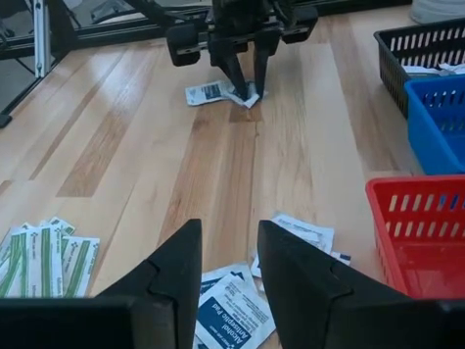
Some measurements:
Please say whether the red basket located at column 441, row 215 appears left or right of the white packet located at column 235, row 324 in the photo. Right.
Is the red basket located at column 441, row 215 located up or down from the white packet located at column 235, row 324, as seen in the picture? Up.
